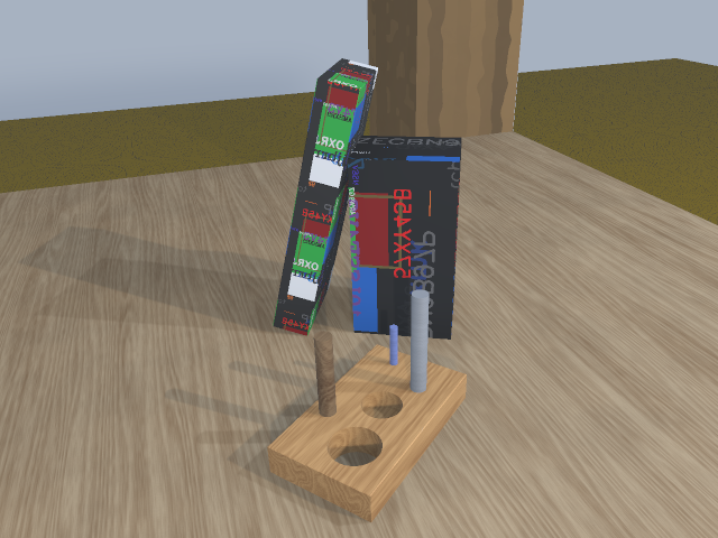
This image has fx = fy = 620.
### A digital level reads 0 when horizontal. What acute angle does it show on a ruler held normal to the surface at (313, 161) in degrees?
0

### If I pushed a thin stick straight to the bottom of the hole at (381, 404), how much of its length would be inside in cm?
1.2

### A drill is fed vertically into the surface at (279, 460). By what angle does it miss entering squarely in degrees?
89

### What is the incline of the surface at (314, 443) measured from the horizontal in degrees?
0

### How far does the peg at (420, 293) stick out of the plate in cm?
6.3

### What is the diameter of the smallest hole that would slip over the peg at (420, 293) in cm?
1.0

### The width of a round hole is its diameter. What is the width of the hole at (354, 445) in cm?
2.9

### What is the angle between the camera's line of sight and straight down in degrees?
63

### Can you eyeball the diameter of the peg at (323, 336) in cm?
1.0

